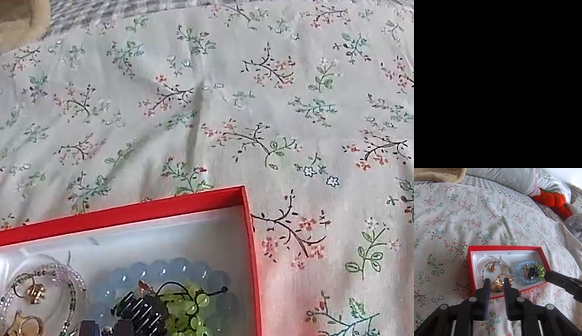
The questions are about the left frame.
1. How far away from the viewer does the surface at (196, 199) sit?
18.3 centimeters
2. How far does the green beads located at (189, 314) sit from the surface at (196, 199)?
6.2 centimeters
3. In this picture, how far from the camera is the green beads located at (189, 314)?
14.3 centimeters
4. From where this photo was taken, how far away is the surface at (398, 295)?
17.8 centimeters
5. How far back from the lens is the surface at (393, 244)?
20.2 centimeters
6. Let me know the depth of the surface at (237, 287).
15.8 centimeters
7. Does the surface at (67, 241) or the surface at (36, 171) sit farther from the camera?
the surface at (36, 171)
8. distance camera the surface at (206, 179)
25.9 centimeters
